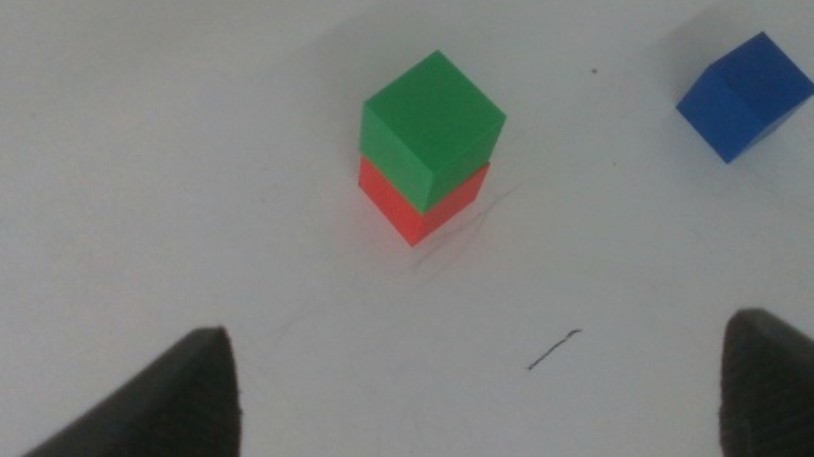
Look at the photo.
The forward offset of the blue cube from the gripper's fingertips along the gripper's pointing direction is 365 millimetres.
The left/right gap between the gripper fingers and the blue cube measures 171 millimetres to the right.
